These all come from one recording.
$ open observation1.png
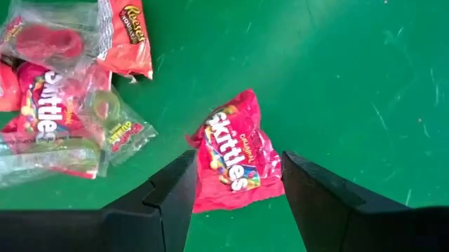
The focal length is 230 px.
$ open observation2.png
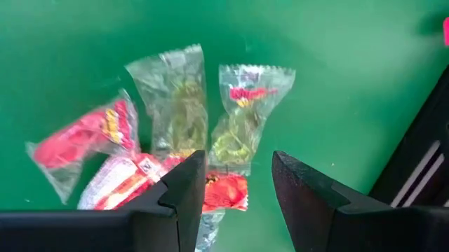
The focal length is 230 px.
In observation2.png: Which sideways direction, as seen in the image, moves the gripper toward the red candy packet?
left
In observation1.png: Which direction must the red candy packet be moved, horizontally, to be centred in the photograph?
right
